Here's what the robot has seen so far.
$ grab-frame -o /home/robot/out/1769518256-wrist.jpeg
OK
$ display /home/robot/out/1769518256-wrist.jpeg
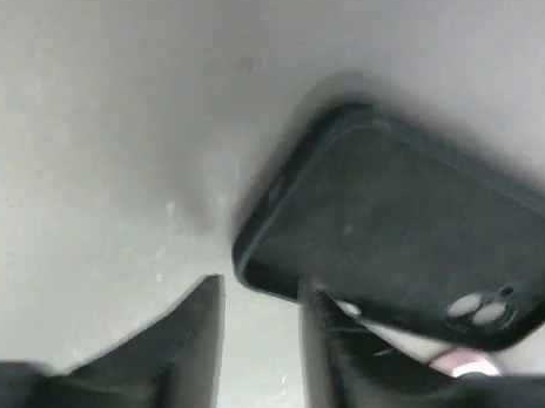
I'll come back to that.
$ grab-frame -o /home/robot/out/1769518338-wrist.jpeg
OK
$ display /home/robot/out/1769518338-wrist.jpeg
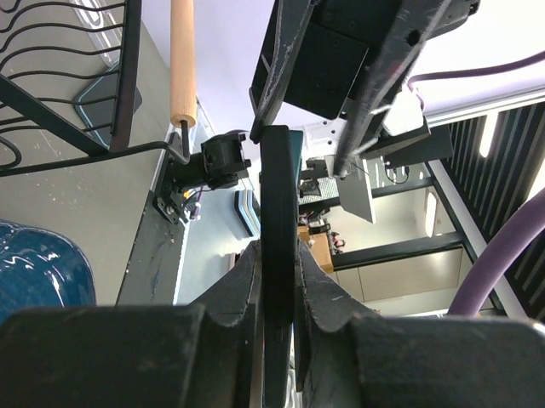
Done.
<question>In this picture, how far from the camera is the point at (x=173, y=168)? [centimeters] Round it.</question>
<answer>It's roughly 60 cm from the lens.</answer>
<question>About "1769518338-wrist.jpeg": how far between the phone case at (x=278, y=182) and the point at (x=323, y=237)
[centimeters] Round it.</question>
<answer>Close to 453 cm.</answer>
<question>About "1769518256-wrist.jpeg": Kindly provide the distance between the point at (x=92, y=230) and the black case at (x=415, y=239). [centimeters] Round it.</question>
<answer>Approximately 12 cm.</answer>
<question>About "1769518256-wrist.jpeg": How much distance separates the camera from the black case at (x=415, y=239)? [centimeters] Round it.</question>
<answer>I'd estimate 18 cm.</answer>
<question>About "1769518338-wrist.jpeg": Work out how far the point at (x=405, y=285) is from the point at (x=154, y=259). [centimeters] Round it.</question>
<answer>About 460 cm.</answer>
